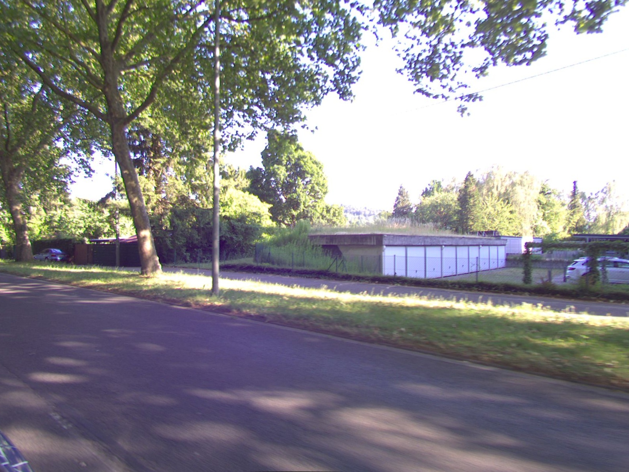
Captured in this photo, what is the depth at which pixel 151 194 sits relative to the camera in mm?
24763

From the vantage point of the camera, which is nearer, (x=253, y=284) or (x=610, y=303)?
(x=610, y=303)

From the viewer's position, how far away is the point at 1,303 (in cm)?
939

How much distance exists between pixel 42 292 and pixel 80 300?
9.31 ft

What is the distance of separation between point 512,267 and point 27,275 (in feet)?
130

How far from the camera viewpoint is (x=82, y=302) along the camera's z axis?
9.40 metres

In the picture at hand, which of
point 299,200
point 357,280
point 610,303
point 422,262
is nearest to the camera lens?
point 610,303

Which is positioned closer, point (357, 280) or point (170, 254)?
point (357, 280)

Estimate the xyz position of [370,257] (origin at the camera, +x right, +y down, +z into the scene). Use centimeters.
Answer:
(303, 114, 2163)

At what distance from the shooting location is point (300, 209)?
44.9 meters

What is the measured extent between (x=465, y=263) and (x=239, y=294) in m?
25.2

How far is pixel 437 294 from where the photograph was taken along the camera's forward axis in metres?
12.5

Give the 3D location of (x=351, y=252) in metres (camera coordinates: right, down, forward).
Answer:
(2.09, 0.91, 22.42)

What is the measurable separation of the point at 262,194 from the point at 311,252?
25363 mm

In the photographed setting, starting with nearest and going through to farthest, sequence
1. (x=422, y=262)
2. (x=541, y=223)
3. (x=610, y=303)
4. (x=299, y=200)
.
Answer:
(x=610, y=303) → (x=422, y=262) → (x=299, y=200) → (x=541, y=223)

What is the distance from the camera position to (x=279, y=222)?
152 feet

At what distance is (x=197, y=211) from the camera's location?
2467 cm

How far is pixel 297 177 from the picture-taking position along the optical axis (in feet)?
148

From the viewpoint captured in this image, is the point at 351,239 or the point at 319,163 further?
the point at 319,163

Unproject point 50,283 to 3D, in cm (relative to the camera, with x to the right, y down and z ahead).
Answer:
(-960, 165, 1385)

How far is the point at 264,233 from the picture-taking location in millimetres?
34595

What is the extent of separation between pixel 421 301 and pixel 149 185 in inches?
818

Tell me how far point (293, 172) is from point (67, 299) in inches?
1424
